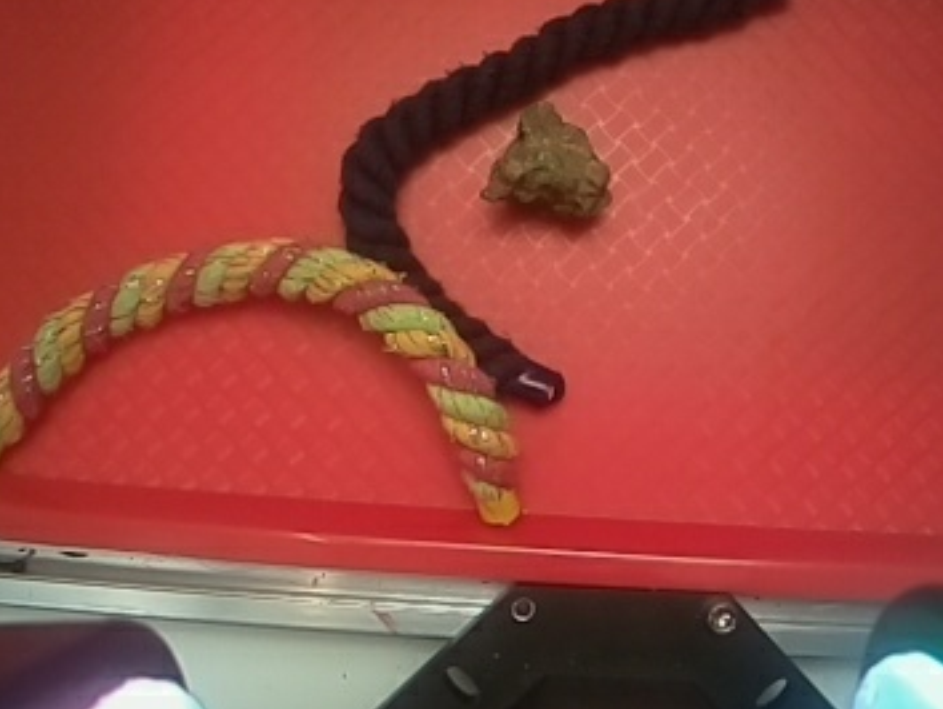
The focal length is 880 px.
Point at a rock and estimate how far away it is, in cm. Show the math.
Position in the image: (550, 166)
Edge pixels: (503, 146), (612, 182)
Size in pixels = √((612 − 503)² + (182 − 146)²) = 115 px
Actual size ≈ 3.3 cm
Distance from the camera = focal length × actual size / size in pixels = 880 × 3.3 / 115 = 25.3 cm
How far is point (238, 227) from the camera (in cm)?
28.5
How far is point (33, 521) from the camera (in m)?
0.271
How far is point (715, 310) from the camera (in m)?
0.277
